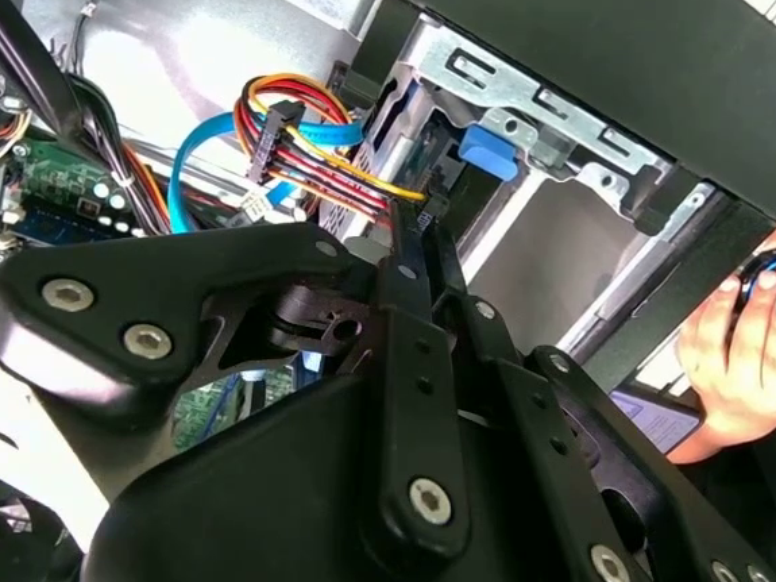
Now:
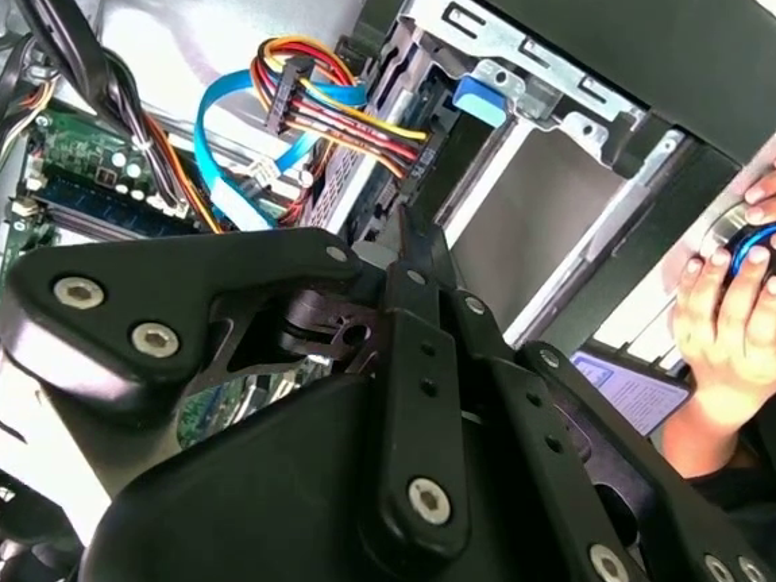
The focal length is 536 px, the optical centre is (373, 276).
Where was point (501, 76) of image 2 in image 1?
[511, 124]
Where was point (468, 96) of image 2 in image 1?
[475, 148]
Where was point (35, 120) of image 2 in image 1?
[12, 150]
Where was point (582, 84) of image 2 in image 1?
[602, 135]
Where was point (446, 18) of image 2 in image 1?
[450, 66]
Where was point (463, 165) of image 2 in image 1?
[468, 217]
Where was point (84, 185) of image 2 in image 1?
[65, 217]
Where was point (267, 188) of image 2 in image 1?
[260, 220]
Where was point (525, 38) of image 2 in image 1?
[540, 87]
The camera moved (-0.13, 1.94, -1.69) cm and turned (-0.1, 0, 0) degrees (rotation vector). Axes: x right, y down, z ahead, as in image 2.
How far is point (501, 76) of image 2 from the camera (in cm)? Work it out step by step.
In image 1: (511, 124)
Lens distortion: small
Without the rotation = (511, 124) rotated by (0.1, 0, 0) degrees = (511, 123)
Disparity in y = 123 - 76 = 47 px
Pixels from centre = 123 - 276 = -153 px
Depth = (focal length * move down - pixels from centre * move ahead) / disparity = (536 * 1.94 - (-153) * (-1.69)) / 47 = (1039.84 - 258.57) / 47 = 781.27 / 47 = 16.6 cm
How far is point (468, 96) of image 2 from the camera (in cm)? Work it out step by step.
In image 1: (475, 148)
Lens distortion: small
Without the rotation = (475, 148) rotated by (0.1, 0, 0) degrees = (475, 147)
Disparity in y = 147 - 96 = 51 px
Pixels from centre = 147 - 276 = -129 px
Depth = (focal length * move down - pixels from centre * move ahead) / disparity = (536 * 1.94 - (-129) * (-1.69)) / 51 = (1039.84 - 218.01) / 51 = 821.83 / 51 = 16.1 cm
